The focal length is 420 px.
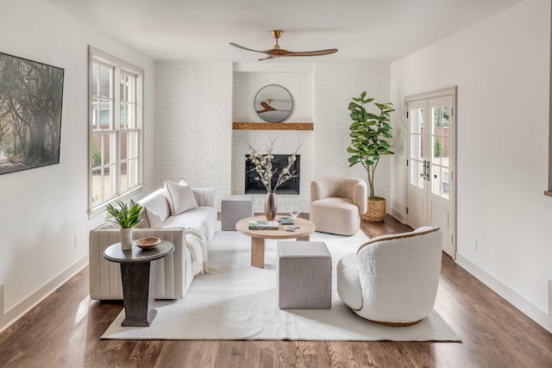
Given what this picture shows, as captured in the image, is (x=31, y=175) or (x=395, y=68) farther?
(x=395, y=68)

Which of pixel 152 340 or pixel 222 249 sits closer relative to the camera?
pixel 152 340

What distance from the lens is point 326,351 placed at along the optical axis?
2680 mm

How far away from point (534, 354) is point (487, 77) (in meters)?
2.47

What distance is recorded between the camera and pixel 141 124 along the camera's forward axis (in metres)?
6.39

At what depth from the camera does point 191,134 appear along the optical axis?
7.12 metres

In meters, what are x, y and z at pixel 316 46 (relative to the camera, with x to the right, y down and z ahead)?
(0.53, -1.77, 5.43)

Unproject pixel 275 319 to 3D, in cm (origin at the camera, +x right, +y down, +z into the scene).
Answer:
(0, 99, 310)

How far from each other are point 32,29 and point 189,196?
252cm

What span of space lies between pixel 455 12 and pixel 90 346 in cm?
399

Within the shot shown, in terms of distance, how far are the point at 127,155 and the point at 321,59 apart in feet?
10.8

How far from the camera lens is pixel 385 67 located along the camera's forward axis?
7.03m

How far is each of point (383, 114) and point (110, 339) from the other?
5.22m

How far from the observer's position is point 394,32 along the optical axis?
4.70m

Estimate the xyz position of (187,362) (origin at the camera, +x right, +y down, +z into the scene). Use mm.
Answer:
(-528, 1067, 2527)

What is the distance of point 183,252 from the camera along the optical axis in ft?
10.9

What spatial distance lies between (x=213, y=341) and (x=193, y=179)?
4.63 m

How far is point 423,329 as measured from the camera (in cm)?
296

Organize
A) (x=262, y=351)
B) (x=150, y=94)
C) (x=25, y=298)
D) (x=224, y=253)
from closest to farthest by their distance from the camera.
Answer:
(x=262, y=351) → (x=25, y=298) → (x=224, y=253) → (x=150, y=94)

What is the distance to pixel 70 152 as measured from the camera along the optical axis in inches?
160

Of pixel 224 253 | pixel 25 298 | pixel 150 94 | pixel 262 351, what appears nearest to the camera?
pixel 262 351

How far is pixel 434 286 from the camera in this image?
297 centimetres
